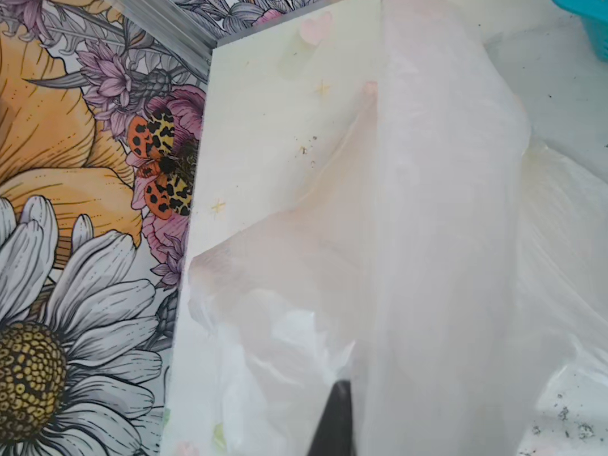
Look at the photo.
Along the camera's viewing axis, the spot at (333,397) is three inches out.
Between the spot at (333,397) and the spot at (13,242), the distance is eighteen inches.
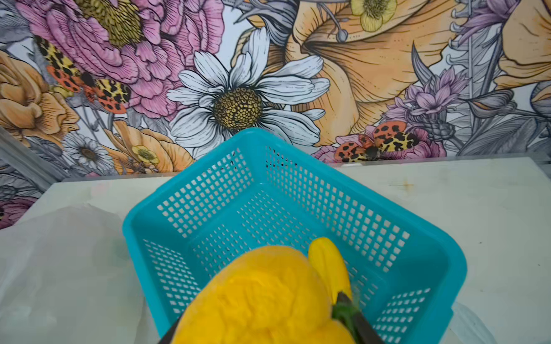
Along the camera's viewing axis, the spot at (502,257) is eleven inches out.
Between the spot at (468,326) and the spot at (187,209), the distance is sixteen inches.
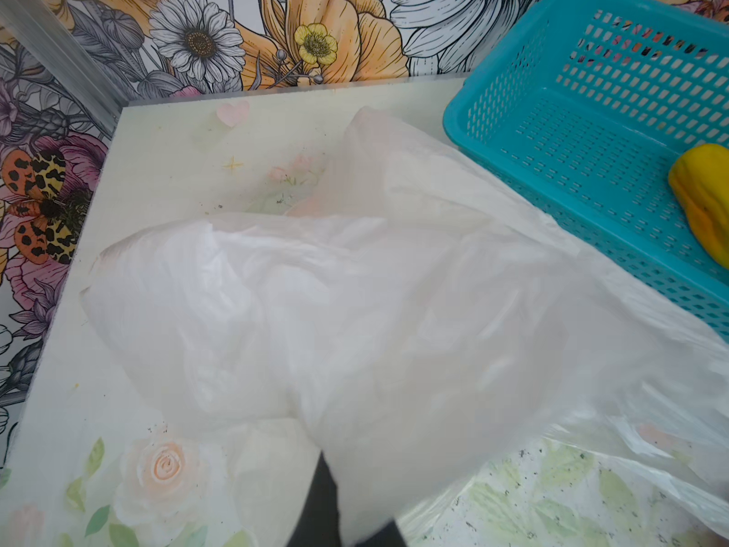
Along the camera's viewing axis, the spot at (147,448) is twelve inches out.
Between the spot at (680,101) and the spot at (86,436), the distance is twenty-nine inches.
